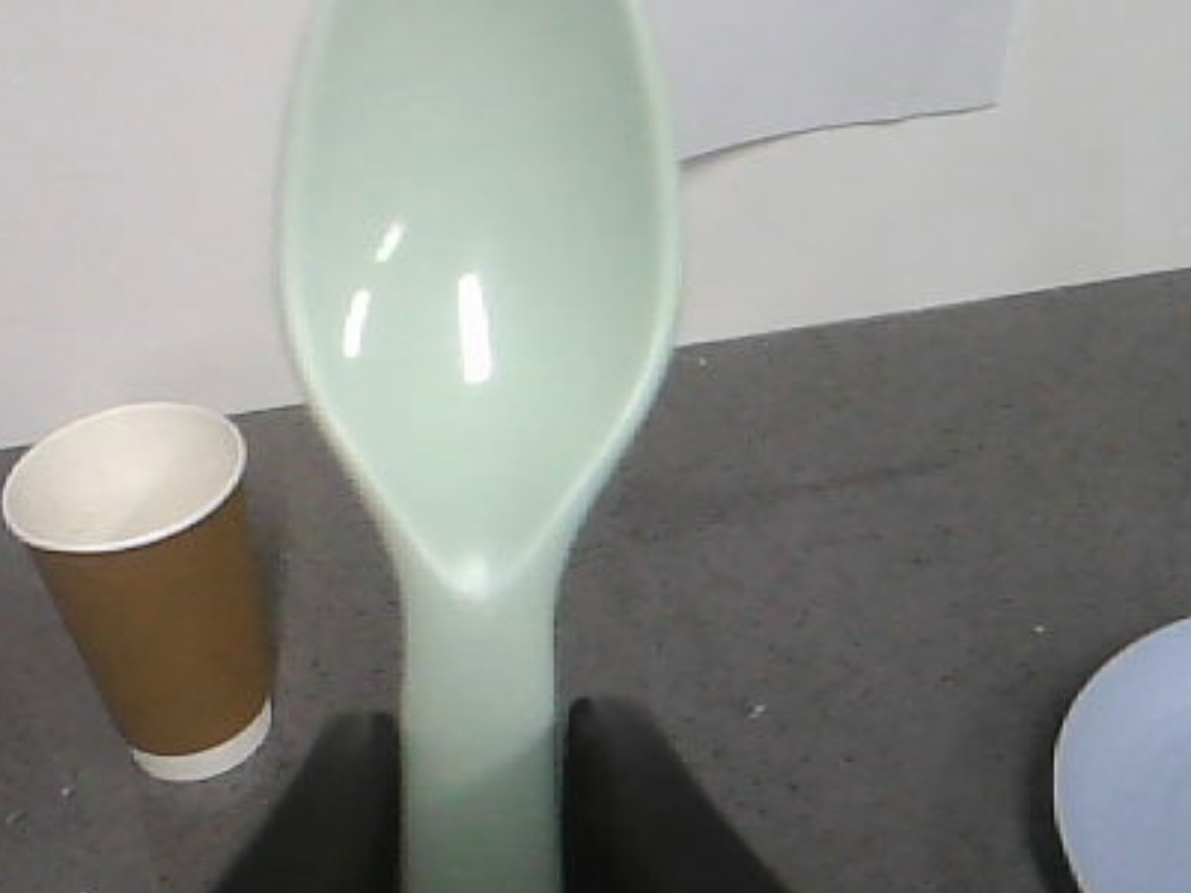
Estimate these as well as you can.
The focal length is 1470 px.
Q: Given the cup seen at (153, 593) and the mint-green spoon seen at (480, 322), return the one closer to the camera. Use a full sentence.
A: Looking at the cup seen at (153, 593) and the mint-green spoon seen at (480, 322), what sits nearer the lens is the mint-green spoon.
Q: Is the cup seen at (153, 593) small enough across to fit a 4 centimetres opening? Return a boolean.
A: false
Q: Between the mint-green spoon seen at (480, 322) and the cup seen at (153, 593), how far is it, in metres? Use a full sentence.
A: From the cup seen at (153, 593) to the mint-green spoon seen at (480, 322) it is 0.403 metres.
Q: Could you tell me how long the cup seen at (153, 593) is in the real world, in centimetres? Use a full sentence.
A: The longest visible dimension of the cup seen at (153, 593) is 14.5 centimetres.
